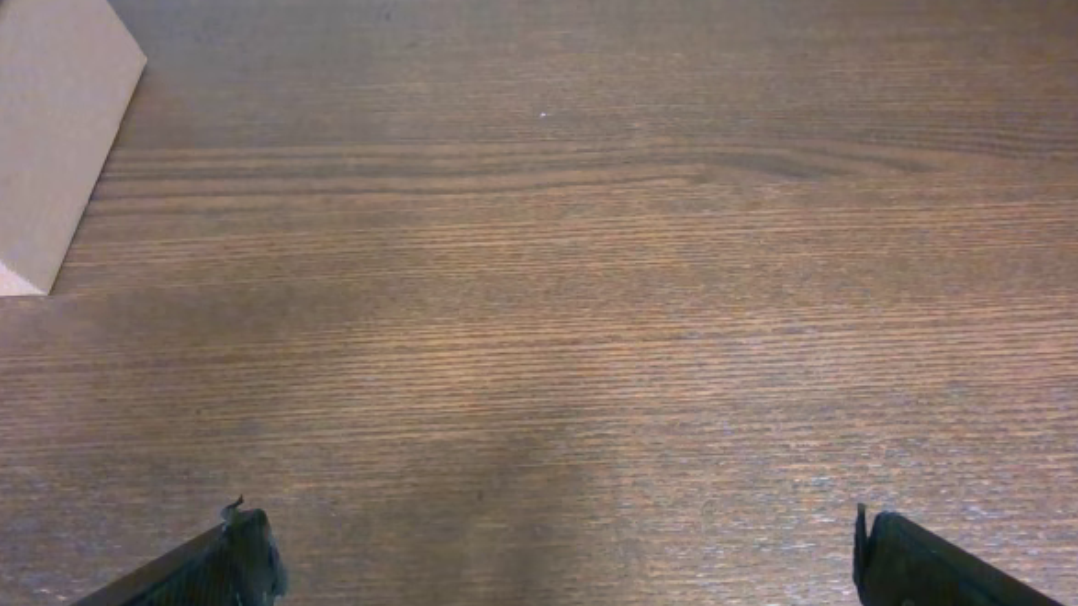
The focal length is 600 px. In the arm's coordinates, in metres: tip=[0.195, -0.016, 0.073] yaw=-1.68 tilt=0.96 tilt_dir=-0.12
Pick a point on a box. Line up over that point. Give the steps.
Box: pixel (68, 59)
Spot straight below the gripper: (566, 599)
Error right in the picture ≈ -0.199 m
Error up in the picture ≈ 0.187 m
Picture right, in the arm's axes = (cos(yaw), sin(yaw)) = (cos(-1.68), sin(-1.68)) = (-0.109, -0.994)
Picture up, in the arm's axes = (-sin(yaw), cos(yaw)) = (0.994, -0.109)
Move = error right × picture right + error up × picture up = -0.199 × (-0.109, -0.994) + 0.187 × (0.994, -0.109) = (0.208, 0.177) m
Target = tip + move = (0.195, -0.016) + (0.208, 0.177) = (0.403, 0.161) m
Length of the move = √(0.208² + 0.177²) = 0.273 m
Lined up already (within 0.02 m)? 0.273 ≥ 0.02, so no
